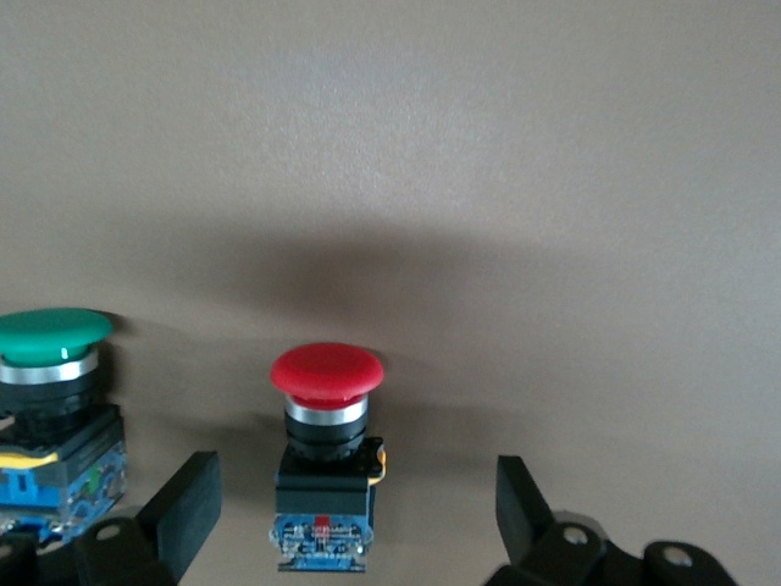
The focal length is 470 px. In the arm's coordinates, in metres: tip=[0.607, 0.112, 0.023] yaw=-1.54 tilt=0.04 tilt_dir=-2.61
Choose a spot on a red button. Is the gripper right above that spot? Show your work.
Red button: pixel (323, 458)
Spot straight below the gripper: (362, 460)
Gap right in the picture ≈ -0.013 m
Gap up in the picture ≈ 0.003 m
Picture right, in the arm's axes = (cos(yaw), sin(yaw)) = (cos(-1.54), sin(-1.54)) = (0.031, -1.000)
Picture up, in the arm's axes = (-sin(yaw), cos(yaw)) = (1.000, 0.031)
Move = gap right × picture right + gap up × picture up = -0.013 × (0.031, -1.000) + 0.003 × (1.000, 0.031) = (0.003, 0.013) m
New position = tip + move = (0.607, 0.112) + (0.003, 0.013) = (0.610, 0.125) m
Length of the move = √(0.003² + 0.013²) = 0.013 m
Lined up (within 0.02 m)? 0.013 < 0.02, so yes
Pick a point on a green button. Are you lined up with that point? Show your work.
Green button: pixel (49, 409)
Spot straight below the gripper: (362, 460)
Gap right in the picture ≈ -0.103 m
Gap up in the picture ≈ 0.023 m
Picture right, in the arm's axes = (cos(yaw), sin(yaw)) = (cos(-1.54), sin(-1.54)) = (0.031, -1.000)
Picture up, in the arm's axes = (-sin(yaw), cos(yaw)) = (1.000, 0.031)
Move = gap right × picture right + gap up × picture up = -0.103 × (0.031, -1.000) + 0.023 × (1.000, 0.031) = (0.020, 0.104) m
New position = tip + move = (0.607, 0.112) + (0.020, 0.104) = (0.627, 0.216) m
Length of the move = √(0.020² + 0.104²) = 0.106 m
Lined up (within 0.02 m)? 0.106 ≥ 0.02, so no
